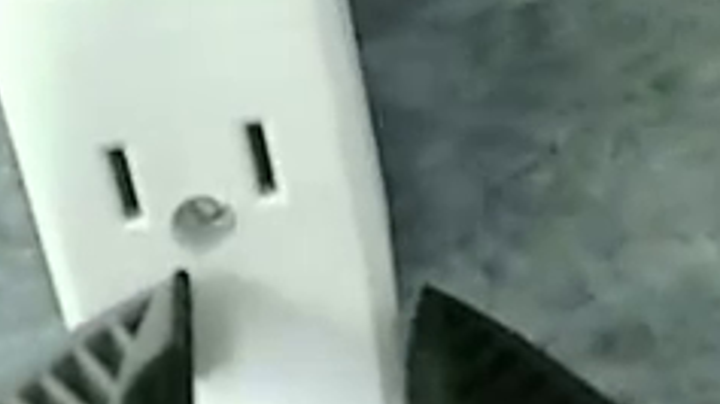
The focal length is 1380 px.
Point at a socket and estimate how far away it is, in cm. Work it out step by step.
Pixel: (186, 156)
Edges: (33, 217), (373, 150)
Size in the image = sqrt((373 - 33)**2 + (217 - 150)**2) = 347 px
Actual size ~ 2.8 cm
Depth = focal length * actual size / size in the image = 1380 * 2.8 / 347 = 11.1 cm
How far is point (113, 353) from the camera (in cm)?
10.7
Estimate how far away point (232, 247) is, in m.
0.112
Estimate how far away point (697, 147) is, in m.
0.121
